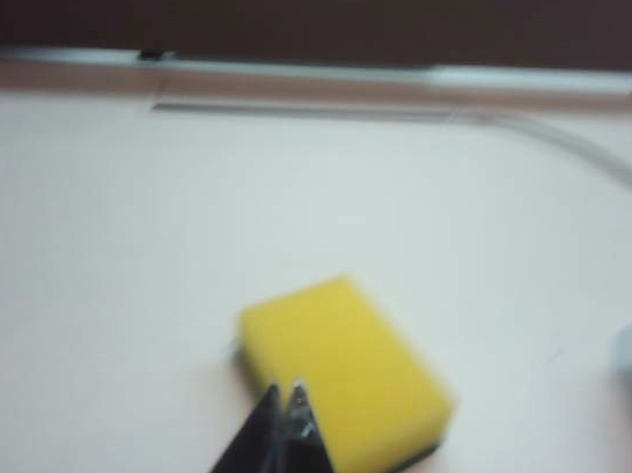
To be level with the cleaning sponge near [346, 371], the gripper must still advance 4.6 in.
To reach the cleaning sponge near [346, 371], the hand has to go right.
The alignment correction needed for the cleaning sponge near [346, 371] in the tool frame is 0.5 in to the right and 4.7 in down.
